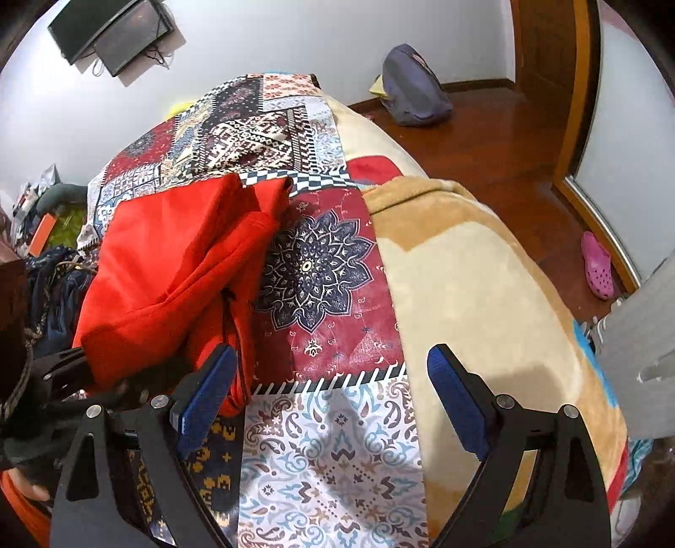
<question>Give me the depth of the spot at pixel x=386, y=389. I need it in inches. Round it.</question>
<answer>6 inches</answer>
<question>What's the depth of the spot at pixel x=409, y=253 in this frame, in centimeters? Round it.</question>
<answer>20 centimeters</answer>
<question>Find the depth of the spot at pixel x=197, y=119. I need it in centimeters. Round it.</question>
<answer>51 centimeters</answer>
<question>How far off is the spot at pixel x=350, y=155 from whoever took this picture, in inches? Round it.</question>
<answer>14 inches</answer>
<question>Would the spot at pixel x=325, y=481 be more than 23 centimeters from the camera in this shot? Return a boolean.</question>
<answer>false</answer>
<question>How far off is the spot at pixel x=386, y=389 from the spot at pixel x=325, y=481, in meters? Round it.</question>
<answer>0.07 meters</answer>
